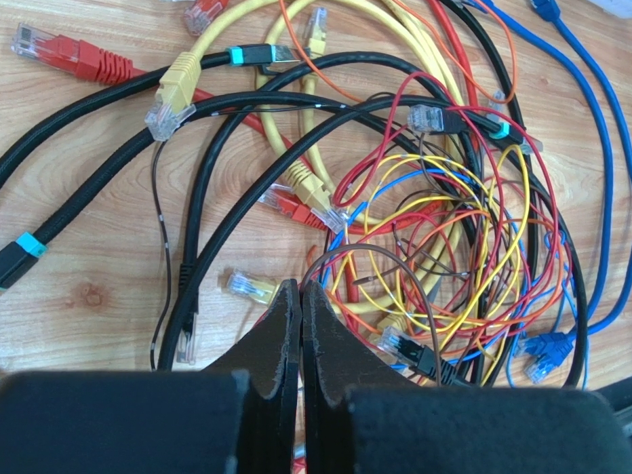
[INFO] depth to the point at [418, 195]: 0.27 meters
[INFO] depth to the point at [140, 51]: 0.20 meters
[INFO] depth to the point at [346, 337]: 0.09 meters
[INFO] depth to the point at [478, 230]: 0.28 meters
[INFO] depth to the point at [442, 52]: 0.31 meters
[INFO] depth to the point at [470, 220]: 0.28 meters
